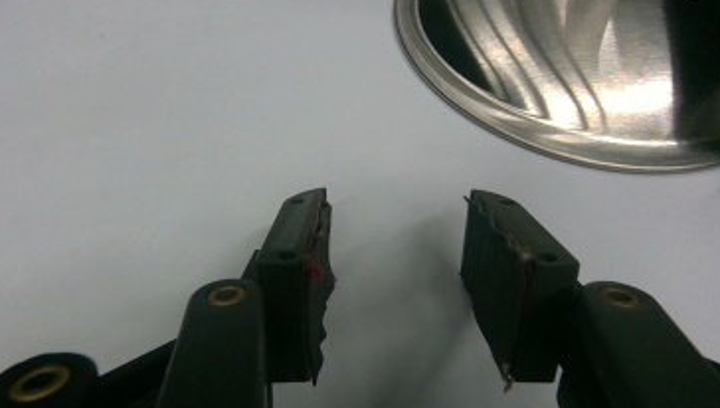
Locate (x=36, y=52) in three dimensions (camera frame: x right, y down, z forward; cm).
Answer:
(-12.2, -5.7, 16.1)

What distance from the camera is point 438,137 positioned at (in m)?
0.14

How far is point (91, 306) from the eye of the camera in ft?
0.35

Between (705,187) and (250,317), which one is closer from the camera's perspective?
(250,317)

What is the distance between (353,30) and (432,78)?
1.59 inches

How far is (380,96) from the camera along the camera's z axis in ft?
0.48

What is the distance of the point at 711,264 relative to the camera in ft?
0.37

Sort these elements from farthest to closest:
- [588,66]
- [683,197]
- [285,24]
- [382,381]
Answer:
[285,24], [588,66], [683,197], [382,381]

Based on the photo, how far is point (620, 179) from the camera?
0.418ft

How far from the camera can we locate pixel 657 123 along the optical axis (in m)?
0.14

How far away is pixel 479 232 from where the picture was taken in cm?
8.7

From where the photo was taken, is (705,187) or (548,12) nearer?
(705,187)

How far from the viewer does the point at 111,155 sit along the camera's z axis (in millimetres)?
134

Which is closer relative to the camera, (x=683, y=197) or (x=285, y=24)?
(x=683, y=197)

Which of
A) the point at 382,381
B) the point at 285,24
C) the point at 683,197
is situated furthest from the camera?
the point at 285,24

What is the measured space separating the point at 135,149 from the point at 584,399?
135mm

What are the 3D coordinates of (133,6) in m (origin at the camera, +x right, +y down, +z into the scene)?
(-0.093, -0.081, 0.176)

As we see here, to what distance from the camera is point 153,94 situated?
14.9cm

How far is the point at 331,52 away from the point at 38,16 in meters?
0.12

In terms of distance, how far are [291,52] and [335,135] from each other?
0.145 feet

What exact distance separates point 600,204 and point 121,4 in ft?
0.64

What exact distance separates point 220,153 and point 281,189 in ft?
0.08

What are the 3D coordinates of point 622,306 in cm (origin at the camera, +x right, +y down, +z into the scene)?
(3.8, 1.5, 6.2)
